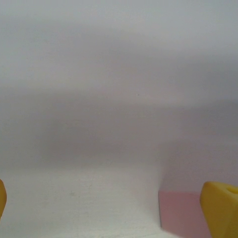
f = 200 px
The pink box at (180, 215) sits 7 inches from the gripper's fingertips.
